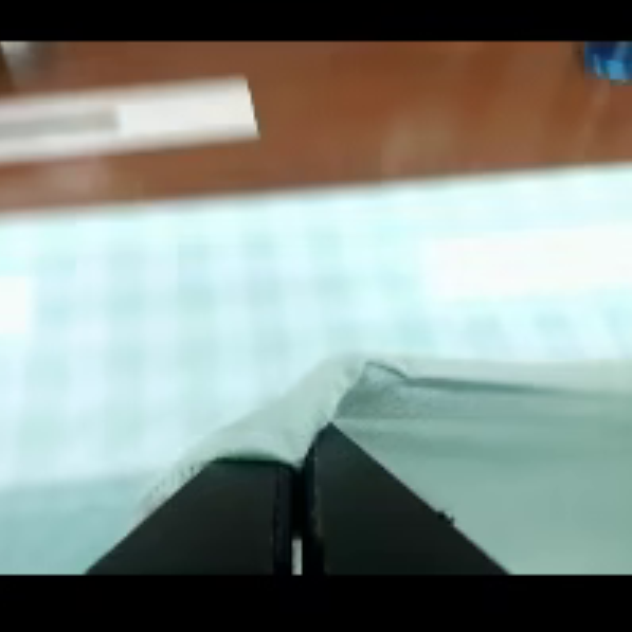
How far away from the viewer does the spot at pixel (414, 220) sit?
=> 91.9 cm
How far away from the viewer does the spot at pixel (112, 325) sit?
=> 81.1 cm
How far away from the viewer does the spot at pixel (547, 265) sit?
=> 88.3 cm
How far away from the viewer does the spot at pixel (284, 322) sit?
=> 82.2 cm
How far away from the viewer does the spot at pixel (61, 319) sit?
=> 81.5 cm
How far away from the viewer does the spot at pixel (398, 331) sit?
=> 82.0 cm
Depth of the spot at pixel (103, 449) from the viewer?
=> 72.2 cm
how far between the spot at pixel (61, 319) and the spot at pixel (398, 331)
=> 36.1 cm
